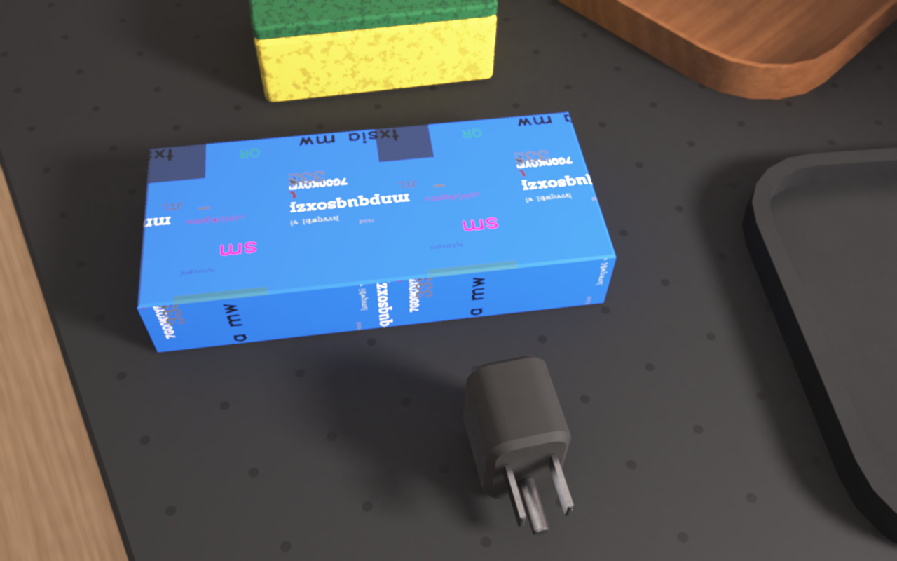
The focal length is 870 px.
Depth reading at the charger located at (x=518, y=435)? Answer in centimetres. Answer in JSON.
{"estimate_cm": 22.2}
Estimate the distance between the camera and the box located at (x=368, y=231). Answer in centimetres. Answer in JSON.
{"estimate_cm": 27.4}
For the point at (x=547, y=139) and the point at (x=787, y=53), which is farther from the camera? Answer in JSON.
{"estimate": "point at (x=787, y=53)"}
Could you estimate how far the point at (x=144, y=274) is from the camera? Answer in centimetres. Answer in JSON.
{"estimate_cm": 26.2}
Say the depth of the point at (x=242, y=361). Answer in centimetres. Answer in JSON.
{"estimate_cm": 27.5}
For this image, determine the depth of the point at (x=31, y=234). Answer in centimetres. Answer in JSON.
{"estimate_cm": 30.3}
